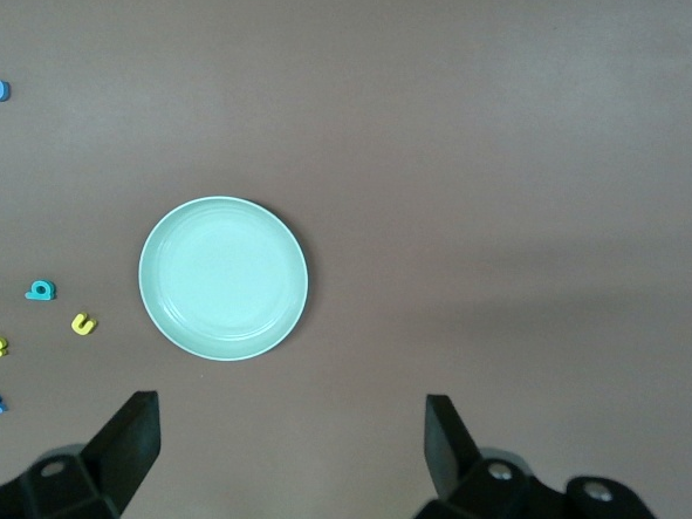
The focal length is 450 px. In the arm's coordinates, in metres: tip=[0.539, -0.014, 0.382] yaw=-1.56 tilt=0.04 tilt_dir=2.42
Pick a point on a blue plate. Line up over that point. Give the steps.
Blue plate: pixel (223, 272)
Going straight down, the gripper lands at: (323, 242)
Gap right in the image ≈ -0.121 m
Gap up in the image ≈ -0.036 m
Image right, in the arm's axes = (cos(yaw), sin(yaw)) = (cos(-1.56), sin(-1.56)) = (0.011, -1.000)
Image up, in the arm's axes = (-sin(yaw), cos(yaw)) = (1.000, 0.011)
Move = gap right × image right + gap up × image up = -0.121 × (0.011, -1.000) + (-0.036) × (1.000, 0.011) = (-0.037, 0.121) m
Goal = tip + move = (0.539, -0.014) + (-0.037, 0.121) = (0.502, 0.107) m
Length of the move = √((-0.037)² + 0.121²) = 0.127 m
Lined up before moving (within 0.02 m)? 0.127 ≥ 0.02, so no
